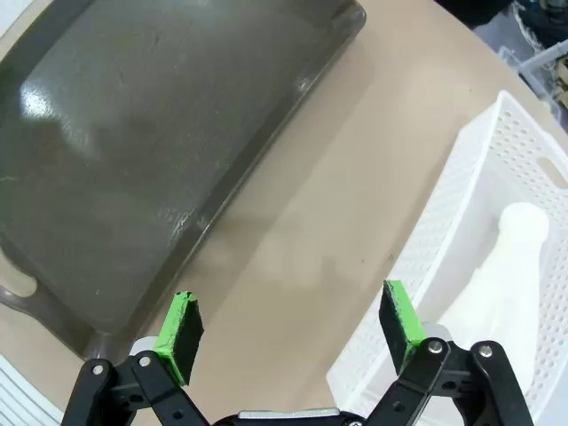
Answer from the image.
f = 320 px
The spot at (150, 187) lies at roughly 23.3 centimeters from the camera.
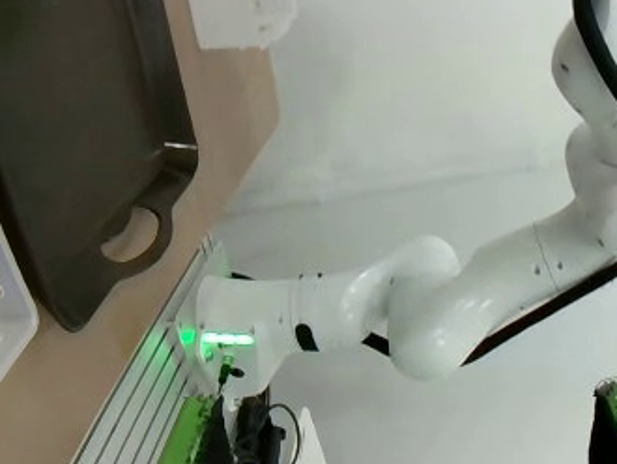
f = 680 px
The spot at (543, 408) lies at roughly 201.2 centimeters from the camera.
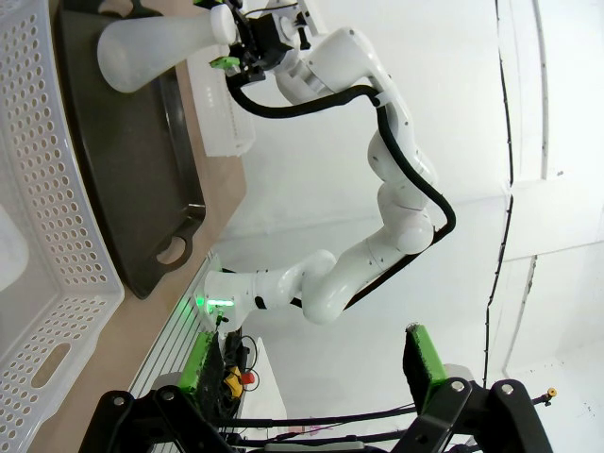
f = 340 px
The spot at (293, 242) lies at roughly 183.2 centimeters from the camera.
